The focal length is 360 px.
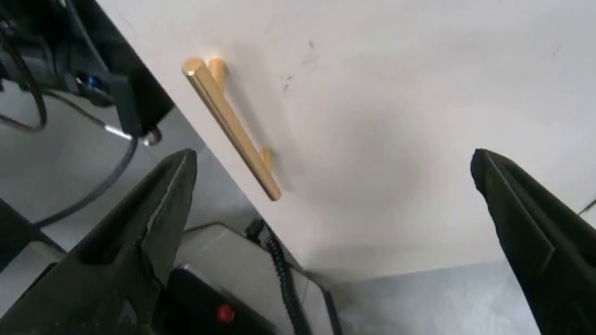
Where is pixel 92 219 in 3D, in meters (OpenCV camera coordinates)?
(-0.489, 0.124, 0.867)

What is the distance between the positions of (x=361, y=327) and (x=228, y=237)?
0.36m

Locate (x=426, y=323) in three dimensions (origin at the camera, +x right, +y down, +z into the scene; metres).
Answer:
(0.256, 0.312, 0.703)

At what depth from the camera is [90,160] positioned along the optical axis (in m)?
0.79

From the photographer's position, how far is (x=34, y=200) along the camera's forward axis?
0.75 metres

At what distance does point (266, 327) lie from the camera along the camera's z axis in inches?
28.41

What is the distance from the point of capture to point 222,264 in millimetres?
817

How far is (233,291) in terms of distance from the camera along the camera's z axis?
0.77 meters

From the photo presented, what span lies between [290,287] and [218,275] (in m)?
0.17

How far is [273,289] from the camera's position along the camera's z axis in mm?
759

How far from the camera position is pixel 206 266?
0.82m

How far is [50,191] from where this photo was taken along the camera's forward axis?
75.8 cm

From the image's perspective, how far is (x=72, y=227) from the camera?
2.766ft

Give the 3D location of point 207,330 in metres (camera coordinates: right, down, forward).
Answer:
(-0.181, 0.326, 0.720)
